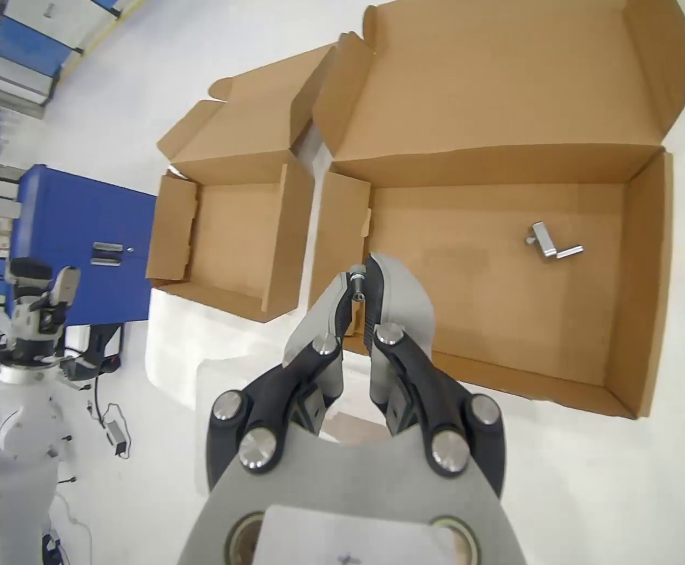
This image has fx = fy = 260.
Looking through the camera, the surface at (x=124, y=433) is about 2143 millimeters away.
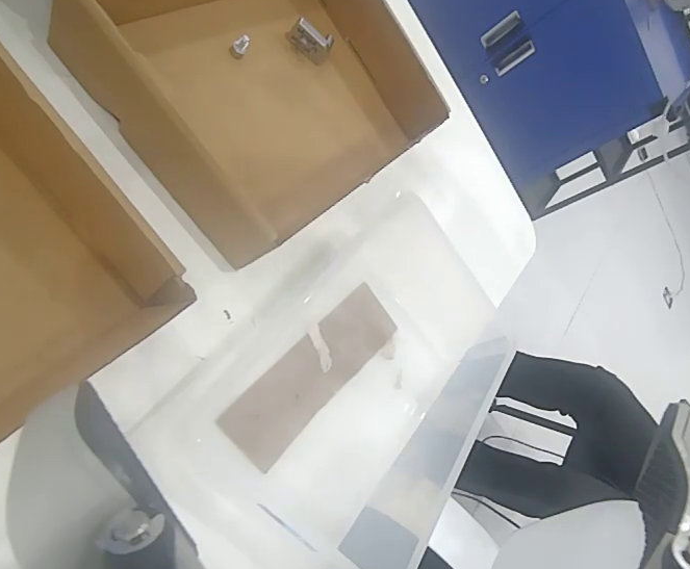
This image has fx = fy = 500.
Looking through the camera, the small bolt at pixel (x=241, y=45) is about 523 millimeters away.
